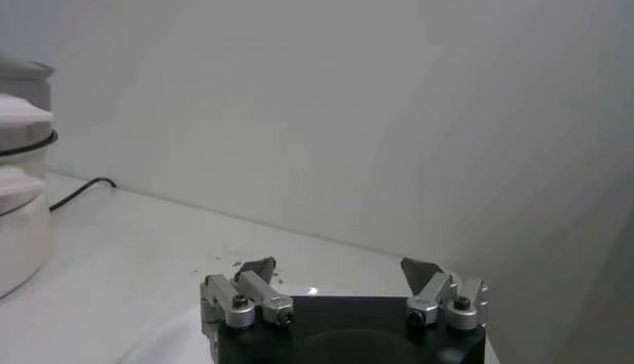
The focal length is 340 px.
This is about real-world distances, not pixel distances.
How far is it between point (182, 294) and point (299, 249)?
0.671 ft

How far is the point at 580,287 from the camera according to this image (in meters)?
0.556

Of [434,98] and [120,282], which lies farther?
[434,98]

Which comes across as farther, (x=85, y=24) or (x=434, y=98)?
(x=85, y=24)

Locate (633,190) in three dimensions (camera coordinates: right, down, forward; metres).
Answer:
(0.492, 0.013, 0.506)

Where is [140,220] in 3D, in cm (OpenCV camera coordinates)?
(-28.9, 6.3, 55.2)

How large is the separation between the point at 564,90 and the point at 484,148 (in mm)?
137

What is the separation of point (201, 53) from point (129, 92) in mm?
163

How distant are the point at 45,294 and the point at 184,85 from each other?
38.0 centimetres

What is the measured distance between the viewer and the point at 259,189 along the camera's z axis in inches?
24.06

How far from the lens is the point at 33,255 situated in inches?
14.14

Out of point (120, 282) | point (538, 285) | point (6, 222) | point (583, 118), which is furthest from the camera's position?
point (538, 285)

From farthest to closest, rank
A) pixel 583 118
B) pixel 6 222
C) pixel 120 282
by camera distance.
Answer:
pixel 583 118 → pixel 120 282 → pixel 6 222

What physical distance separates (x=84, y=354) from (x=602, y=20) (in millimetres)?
727

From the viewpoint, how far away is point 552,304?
0.570 m

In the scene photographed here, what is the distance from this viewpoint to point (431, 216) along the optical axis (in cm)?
56.7

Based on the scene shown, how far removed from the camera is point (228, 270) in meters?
0.459

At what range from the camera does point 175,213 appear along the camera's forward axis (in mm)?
601

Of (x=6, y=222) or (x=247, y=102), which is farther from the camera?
(x=247, y=102)

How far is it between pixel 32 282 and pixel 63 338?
10.8 cm

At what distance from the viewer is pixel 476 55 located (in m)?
0.496

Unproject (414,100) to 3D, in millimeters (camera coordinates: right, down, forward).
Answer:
(155, -129, 527)

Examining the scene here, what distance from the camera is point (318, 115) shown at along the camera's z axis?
56.0 centimetres
